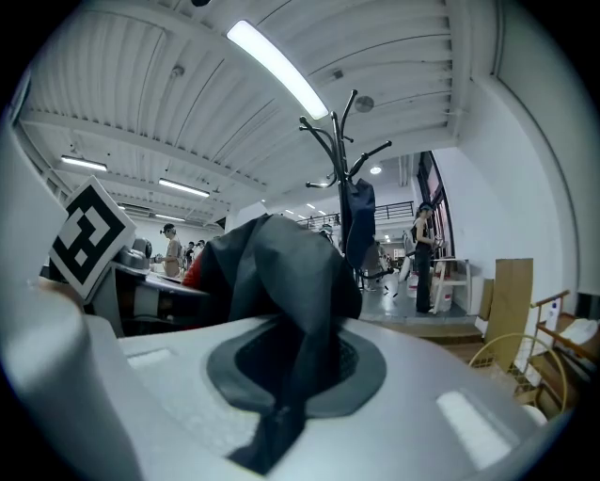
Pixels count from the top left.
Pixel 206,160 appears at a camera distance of 7.1ft.
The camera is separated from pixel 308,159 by 7.8ft.
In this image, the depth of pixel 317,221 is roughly 15.5ft.
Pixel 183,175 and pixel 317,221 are 13.1ft apart.
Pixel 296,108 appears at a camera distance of 4.5ft.
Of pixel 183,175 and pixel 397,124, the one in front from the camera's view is pixel 397,124.
